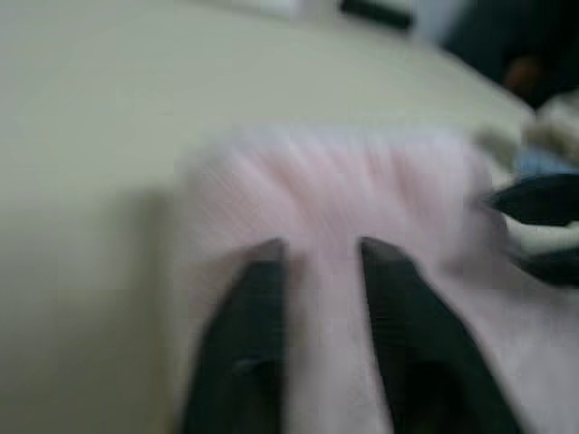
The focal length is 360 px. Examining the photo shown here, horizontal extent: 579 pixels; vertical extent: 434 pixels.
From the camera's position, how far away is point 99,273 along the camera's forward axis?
0.12 meters

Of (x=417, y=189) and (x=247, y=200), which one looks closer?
(x=247, y=200)

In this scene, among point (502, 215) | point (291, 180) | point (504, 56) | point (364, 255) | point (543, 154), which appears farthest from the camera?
point (504, 56)

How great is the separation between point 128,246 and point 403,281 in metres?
0.09

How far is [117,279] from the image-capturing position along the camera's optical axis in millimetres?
117

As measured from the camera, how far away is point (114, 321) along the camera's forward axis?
0.355 ft

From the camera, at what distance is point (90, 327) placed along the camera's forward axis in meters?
0.10

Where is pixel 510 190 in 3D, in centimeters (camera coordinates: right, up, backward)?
(9.8, 1.3, -15.8)

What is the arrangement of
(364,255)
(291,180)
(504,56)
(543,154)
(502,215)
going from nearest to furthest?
(364,255) → (291,180) → (502,215) → (543,154) → (504,56)

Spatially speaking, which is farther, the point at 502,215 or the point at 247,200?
the point at 502,215

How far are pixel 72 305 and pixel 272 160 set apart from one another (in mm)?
77

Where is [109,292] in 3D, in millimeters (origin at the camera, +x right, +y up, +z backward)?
(-58, -24, -114)

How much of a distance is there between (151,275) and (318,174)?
0.219 feet

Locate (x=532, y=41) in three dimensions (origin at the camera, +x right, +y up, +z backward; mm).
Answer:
(582, 430, -846)

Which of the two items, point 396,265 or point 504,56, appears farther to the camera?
point 504,56

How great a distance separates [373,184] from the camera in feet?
0.47

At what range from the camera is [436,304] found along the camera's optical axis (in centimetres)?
7.1

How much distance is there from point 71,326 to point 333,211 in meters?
0.09

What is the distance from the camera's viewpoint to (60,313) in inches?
4.11

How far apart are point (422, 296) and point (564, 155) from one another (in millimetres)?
367

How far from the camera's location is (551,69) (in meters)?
0.83

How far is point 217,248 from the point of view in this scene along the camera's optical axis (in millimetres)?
109
